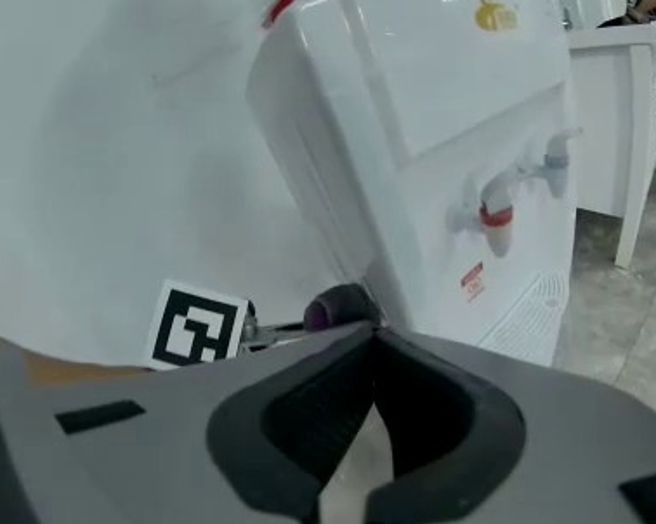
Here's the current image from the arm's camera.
- measured distance the surface at (164, 103) to the surface at (478, 11): 527 mm.
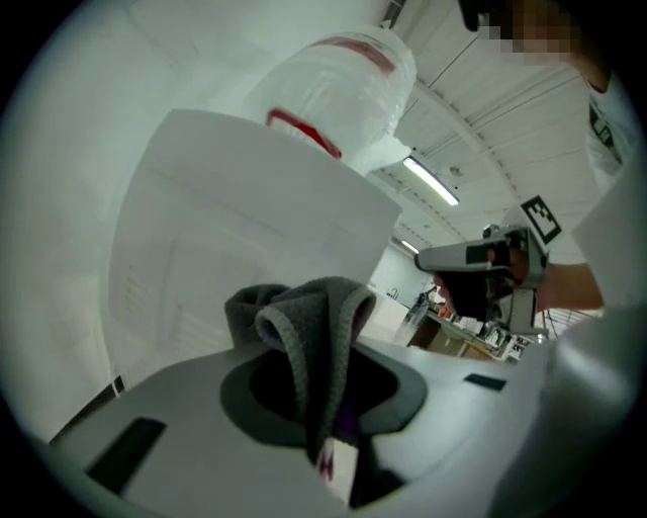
- measured distance the surface at (403, 176) to the surface at (416, 177): 248 mm.
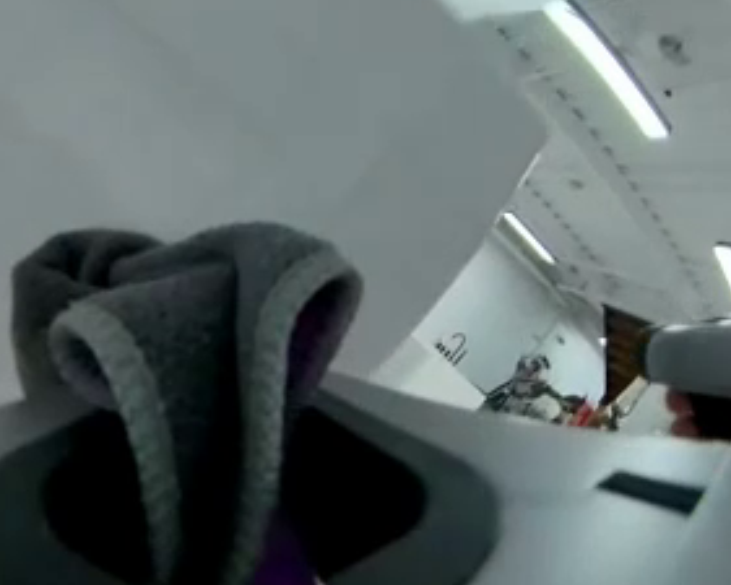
- measured distance the surface at (141, 339) to the surface at (438, 391): 3431 mm.
